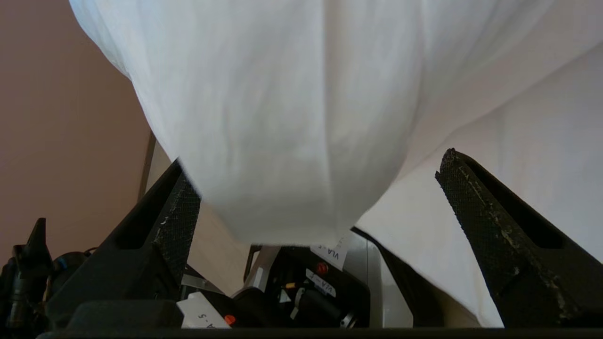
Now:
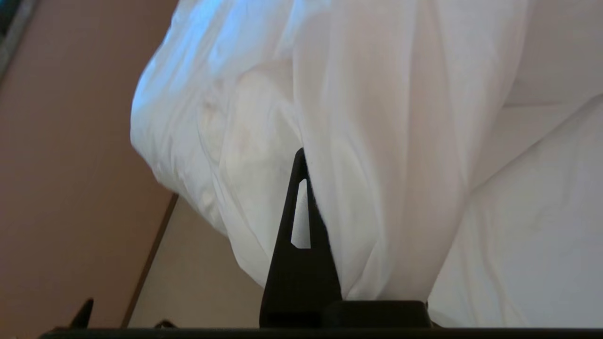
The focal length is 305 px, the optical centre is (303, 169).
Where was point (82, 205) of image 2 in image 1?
[59, 110]
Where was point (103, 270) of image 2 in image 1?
[102, 174]
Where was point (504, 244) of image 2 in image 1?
[551, 197]
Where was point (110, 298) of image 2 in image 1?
[115, 199]
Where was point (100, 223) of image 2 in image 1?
[85, 128]
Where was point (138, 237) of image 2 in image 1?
[130, 140]
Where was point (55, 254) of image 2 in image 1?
[46, 160]
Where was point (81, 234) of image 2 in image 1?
[68, 140]
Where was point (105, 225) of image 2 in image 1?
[91, 130]
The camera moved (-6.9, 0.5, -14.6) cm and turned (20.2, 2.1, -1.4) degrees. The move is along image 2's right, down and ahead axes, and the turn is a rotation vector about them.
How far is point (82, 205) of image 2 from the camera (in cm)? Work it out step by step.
In image 1: (59, 110)
Lens distortion: small
With the camera's turn undone = (59, 110) rotated by (-20.2, -2.1, 1.4) degrees = (43, 212)
Shift in x = 43 - 82 = -39 px
Pixels from centre = 43 - 303 = -260 px
Depth = (focal length · move right - pixels from centre · move ahead) / shift = (305 · (-6.9) - (-260) · (-14.6)) / (-39) = (-2104.5 - 3796) / (-39) = -5900.5 / (-39) = 151.3 cm
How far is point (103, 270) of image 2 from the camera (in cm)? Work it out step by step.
In image 1: (102, 174)
Lens distortion: small
With the camera's turn undone = (102, 174) rotated by (-20.2, -2.1, 1.4) degrees = (69, 283)
Shift in x = 69 - 103 = -34 px
Pixels from centre = 69 - 303 = -234 px
Depth = (focal length · move right - pixels from centre · move ahead) / shift = (305 · (-6.9) - (-234) · (-14.6)) / (-34) = (-2104.5 - 3416.4) / (-34) = -5520.9 / (-34) = 162.4 cm
